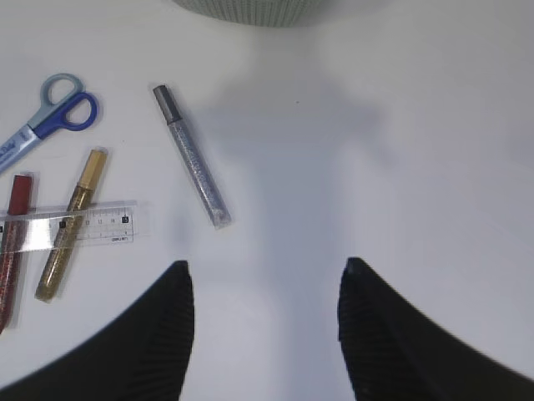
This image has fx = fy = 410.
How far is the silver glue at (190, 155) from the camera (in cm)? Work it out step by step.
Real span ≈ 12.9 cm
Endpoints: (158, 87), (224, 225)
Span in pixels = √((224 - 158)² + (225 - 87)²) = 153 px
Distance = focal length · real span / span in pixels = 410 · 12.9 / 153 = 34.6 cm
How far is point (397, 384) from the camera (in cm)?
7.5
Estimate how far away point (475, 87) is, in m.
0.362
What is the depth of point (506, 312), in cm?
35.4
